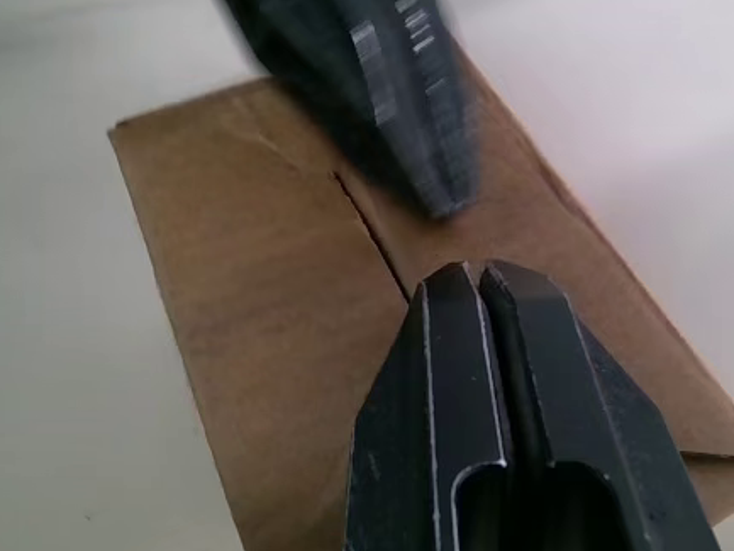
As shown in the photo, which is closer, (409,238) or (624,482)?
(624,482)

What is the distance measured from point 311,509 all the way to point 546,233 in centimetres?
5.9

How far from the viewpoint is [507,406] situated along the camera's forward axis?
67 mm

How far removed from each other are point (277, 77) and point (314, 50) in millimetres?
11

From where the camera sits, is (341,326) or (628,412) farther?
(341,326)

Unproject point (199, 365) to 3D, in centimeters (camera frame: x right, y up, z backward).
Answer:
(-2.6, -1.4, -10.7)

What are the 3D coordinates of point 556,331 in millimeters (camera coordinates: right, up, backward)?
(21, -6, -73)

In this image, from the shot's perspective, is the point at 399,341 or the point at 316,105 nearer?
the point at 399,341

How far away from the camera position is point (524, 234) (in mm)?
112

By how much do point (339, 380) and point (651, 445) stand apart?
5.1 cm

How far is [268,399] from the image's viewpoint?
102mm

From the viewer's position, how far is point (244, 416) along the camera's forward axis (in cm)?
10.2

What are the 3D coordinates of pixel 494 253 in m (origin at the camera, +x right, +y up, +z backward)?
(0.021, 0.004, -0.111)

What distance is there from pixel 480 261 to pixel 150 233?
2.29 inches

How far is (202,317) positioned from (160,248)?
16 millimetres

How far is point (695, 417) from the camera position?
9.3cm

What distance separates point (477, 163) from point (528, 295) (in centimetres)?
3.5

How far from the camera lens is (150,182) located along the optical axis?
12.4 centimetres

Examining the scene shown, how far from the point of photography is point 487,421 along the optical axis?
0.06 meters

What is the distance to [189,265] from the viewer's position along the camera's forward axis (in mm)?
116

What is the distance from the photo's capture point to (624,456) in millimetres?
60
